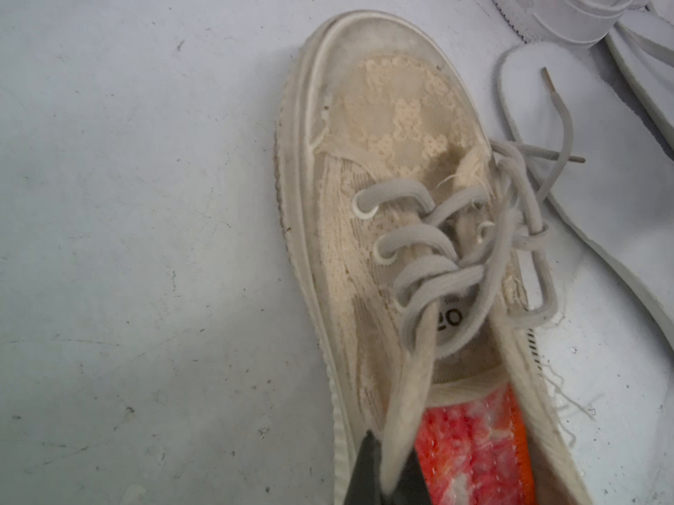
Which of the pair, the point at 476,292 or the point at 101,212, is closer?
the point at 476,292

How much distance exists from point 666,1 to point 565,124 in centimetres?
20.1

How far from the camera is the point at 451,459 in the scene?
9.3 cm

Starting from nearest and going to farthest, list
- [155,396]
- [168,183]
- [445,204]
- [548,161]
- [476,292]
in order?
[476,292]
[445,204]
[155,396]
[168,183]
[548,161]

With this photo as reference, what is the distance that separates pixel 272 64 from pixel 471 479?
0.188 meters

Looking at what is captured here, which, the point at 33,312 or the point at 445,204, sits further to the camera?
the point at 33,312

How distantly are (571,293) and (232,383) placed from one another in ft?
0.579

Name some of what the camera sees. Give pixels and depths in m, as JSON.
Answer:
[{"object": "beige shoe", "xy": [384, 230], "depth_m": 0.113}, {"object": "red-orange insole", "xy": [473, 469], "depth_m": 0.092}, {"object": "bench", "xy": [42, 218], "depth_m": 0.146}]

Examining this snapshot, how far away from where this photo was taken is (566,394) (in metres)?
0.157

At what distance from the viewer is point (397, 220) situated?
0.114m

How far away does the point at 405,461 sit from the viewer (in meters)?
0.072

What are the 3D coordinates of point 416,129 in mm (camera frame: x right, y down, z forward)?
(33, -47, 136)

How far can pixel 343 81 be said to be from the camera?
129 millimetres

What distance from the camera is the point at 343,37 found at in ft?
0.428

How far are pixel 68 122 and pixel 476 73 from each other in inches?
8.28

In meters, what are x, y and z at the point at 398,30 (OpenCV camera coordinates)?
(0.026, -0.086, 0.139)

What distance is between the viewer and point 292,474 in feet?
0.440

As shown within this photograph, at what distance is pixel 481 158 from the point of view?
133mm
